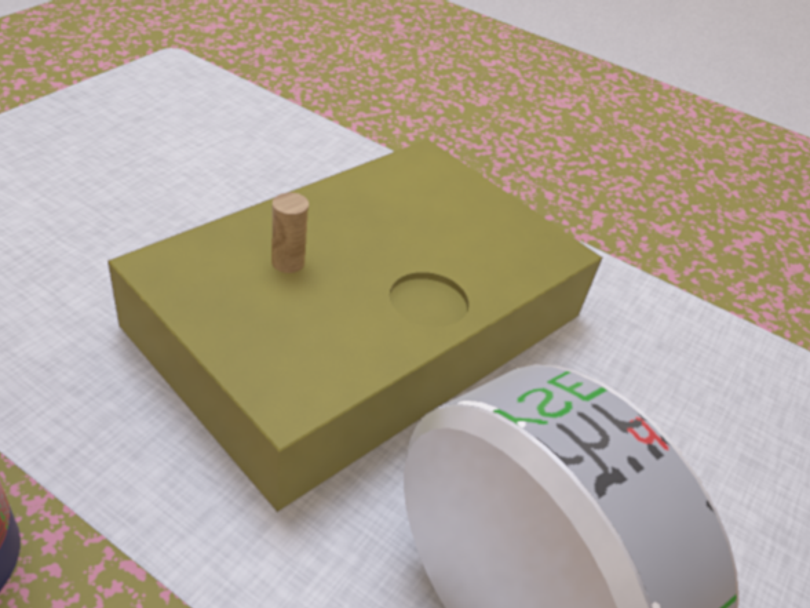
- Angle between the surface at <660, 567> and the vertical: 52°
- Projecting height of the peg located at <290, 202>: 1 inch
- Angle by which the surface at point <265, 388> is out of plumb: 90°
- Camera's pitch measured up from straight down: 48°
